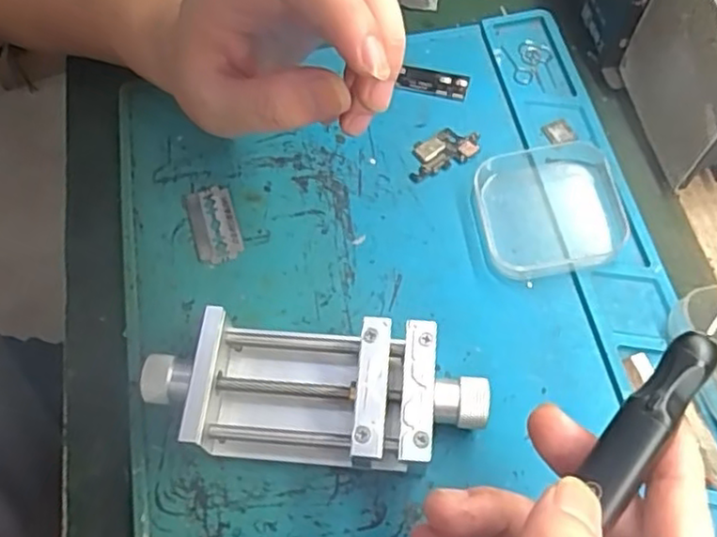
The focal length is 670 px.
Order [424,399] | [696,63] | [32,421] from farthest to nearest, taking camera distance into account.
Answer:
[32,421] → [696,63] → [424,399]

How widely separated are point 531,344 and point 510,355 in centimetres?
1.1

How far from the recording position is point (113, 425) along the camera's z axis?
11.49 inches

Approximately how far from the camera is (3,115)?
1.316 meters

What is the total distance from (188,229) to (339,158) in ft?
0.282

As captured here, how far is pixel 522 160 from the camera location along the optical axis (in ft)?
1.095

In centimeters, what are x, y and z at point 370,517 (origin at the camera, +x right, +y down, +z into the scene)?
(0.5, 10.1, 27.1)

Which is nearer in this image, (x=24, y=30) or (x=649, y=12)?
(x=649, y=12)

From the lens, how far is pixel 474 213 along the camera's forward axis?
0.331m

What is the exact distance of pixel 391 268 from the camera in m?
0.321

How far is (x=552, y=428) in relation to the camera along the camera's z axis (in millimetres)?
213

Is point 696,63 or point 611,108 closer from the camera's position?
point 696,63

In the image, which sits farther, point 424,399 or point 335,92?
point 424,399

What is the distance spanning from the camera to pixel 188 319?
0.312 m

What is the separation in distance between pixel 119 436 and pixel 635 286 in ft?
0.789

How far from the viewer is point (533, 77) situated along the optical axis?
0.371 meters

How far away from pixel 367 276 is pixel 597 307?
10.6 cm

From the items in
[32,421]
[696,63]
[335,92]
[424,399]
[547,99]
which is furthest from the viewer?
[32,421]

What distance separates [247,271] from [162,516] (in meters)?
0.114

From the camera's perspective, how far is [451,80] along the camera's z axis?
36.8 centimetres

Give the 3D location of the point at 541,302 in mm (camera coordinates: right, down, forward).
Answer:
(85, 16, 311)

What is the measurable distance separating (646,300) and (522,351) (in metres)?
0.063

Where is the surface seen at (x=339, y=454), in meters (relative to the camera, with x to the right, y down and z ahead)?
(-0.008, 0.076, 0.272)
